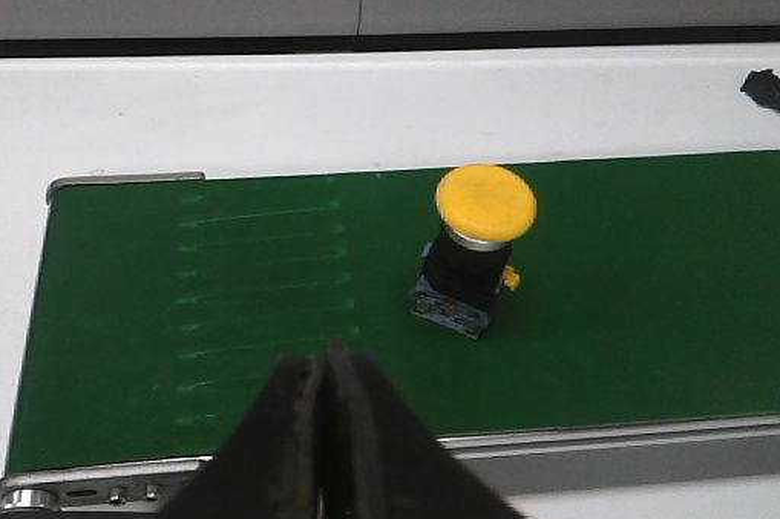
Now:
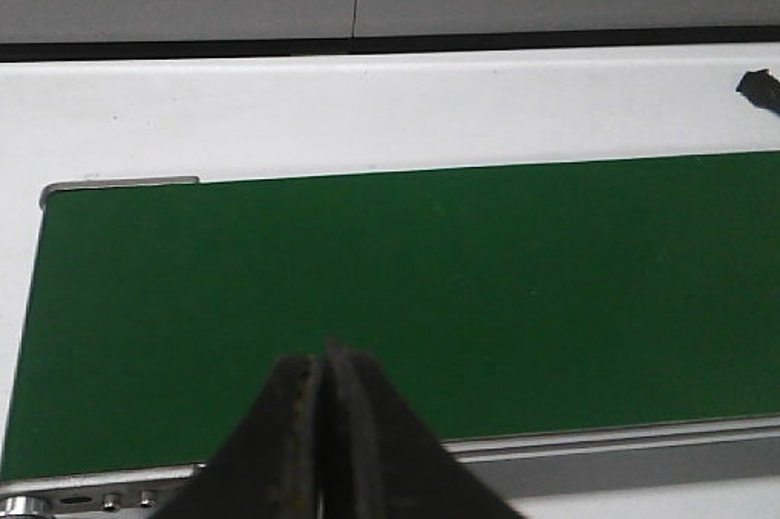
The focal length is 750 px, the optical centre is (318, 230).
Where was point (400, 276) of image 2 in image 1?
[404, 273]
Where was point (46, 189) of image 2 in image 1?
[53, 184]
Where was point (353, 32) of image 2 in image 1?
[358, 30]
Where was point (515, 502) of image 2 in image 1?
[515, 501]
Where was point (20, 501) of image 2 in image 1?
[27, 493]
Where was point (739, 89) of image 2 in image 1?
[743, 89]
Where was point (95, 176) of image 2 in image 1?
[100, 172]
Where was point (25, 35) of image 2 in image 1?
[31, 31]
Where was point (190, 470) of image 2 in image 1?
[196, 464]
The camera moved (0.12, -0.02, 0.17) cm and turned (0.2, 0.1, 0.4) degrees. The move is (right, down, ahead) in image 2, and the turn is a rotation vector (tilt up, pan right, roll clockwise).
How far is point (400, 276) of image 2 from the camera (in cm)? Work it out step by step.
Same point in image 1: (404, 273)
Lens distortion: small
Corrected for the turn = (404, 273) rotated by (-0.2, -0.1, -0.4) degrees = (403, 275)
Parallax in x = 403 − 400 = 3 px, too small to triangulate
Estimated depth ≈ 35.6 cm
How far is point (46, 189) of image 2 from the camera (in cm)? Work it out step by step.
Same point in image 1: (53, 184)
Lens distortion: small
Corrected for the turn = (53, 184) rotated by (-0.2, -0.1, -0.4) degrees = (51, 188)
Parallax in x = 51 − 46 = 5 px, too small to triangulate
Estimated depth ≈ 38.1 cm
